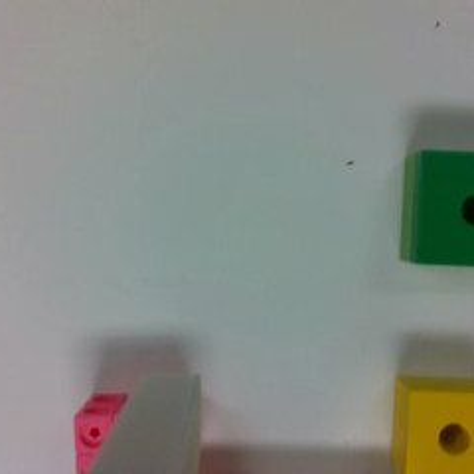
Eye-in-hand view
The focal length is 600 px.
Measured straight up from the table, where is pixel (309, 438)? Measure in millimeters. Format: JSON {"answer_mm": 0}
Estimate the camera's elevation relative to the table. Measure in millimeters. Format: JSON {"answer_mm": 339}
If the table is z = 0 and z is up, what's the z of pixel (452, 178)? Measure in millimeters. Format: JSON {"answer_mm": 26}
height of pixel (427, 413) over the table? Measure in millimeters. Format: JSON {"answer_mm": 28}
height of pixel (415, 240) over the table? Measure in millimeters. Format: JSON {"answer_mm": 25}
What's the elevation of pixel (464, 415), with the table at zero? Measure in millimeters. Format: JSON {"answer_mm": 27}
